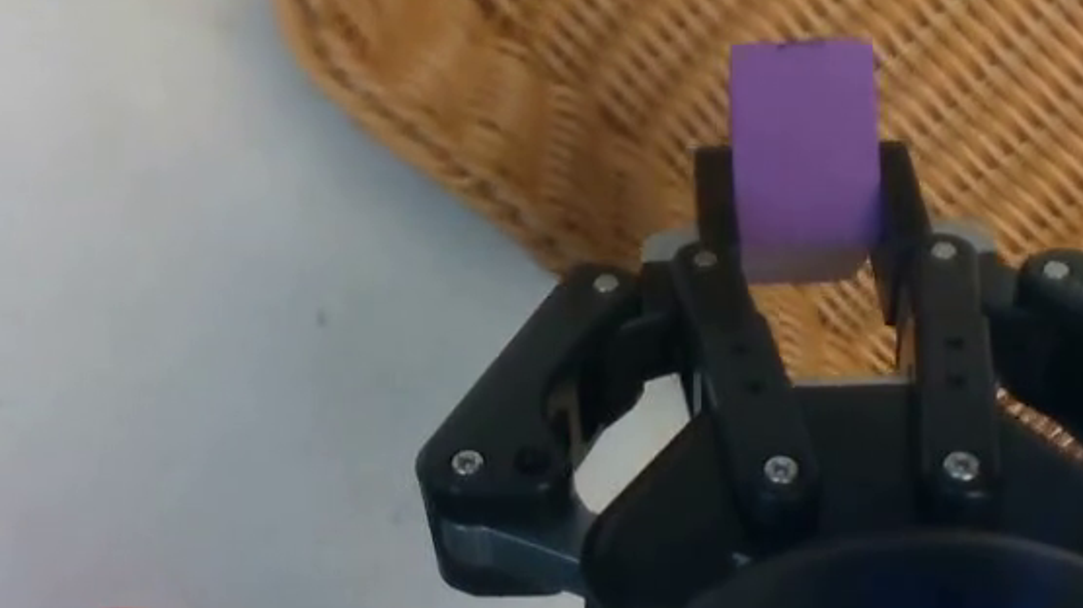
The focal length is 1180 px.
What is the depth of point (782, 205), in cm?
20.3
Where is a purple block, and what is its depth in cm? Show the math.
Pixel: (799, 238)
Opposite edges: (734, 164), (878, 158)
Size in pixels = √((878 − 734)² + (164 − 158)²) = 144 px
Physical size ≈ 2.5 cm
Depth = focal length × physical size ÷ size in pixels = 1180 × 2.5 ÷ 144 = 20.5 cm
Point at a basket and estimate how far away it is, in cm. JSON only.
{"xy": [530, 39], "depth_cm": 33.9}
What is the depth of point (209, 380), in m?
0.399
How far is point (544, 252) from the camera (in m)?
0.316
